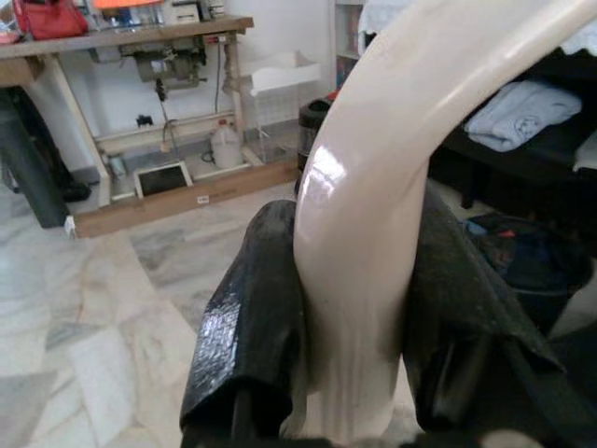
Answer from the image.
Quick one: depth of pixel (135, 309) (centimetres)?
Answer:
115.9
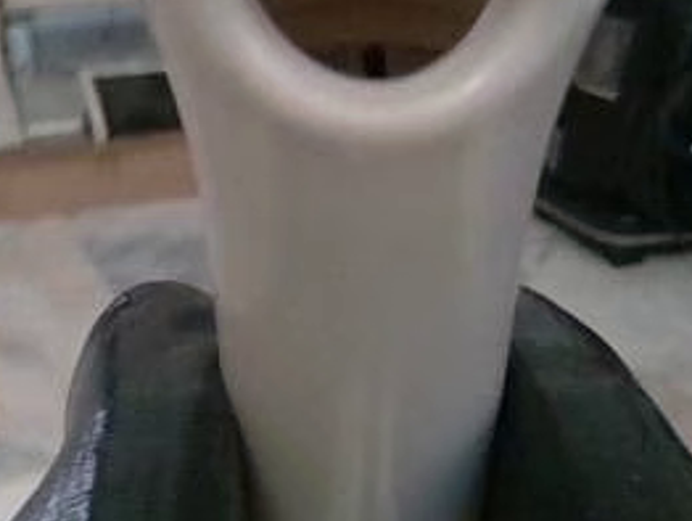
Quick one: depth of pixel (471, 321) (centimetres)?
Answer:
7.0
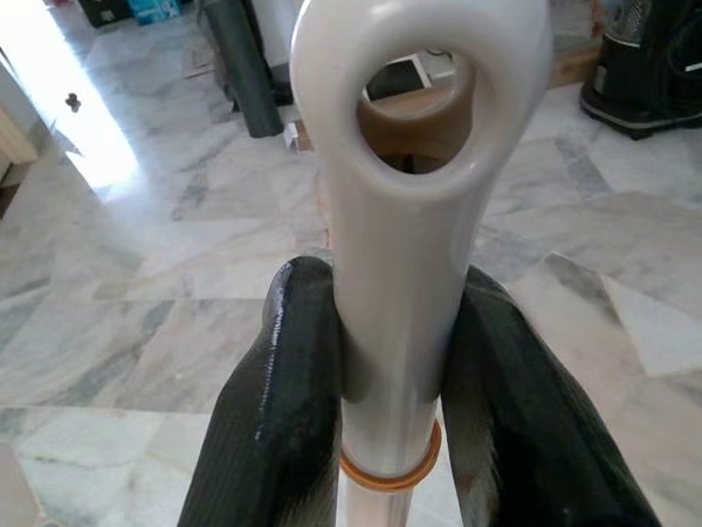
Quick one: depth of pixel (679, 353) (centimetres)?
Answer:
87.9
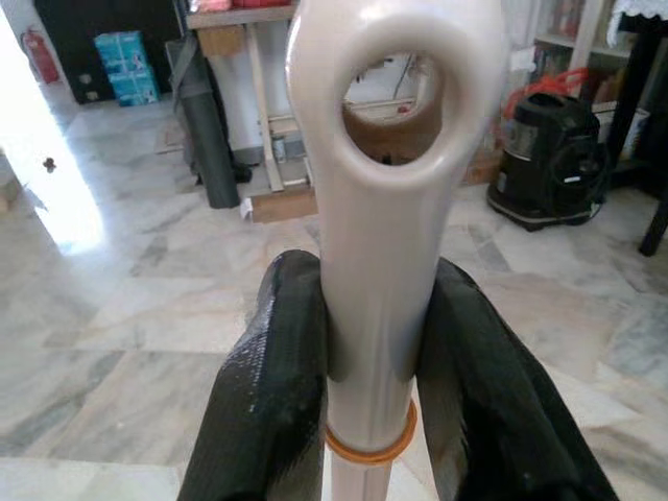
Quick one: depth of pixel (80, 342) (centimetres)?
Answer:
115.7
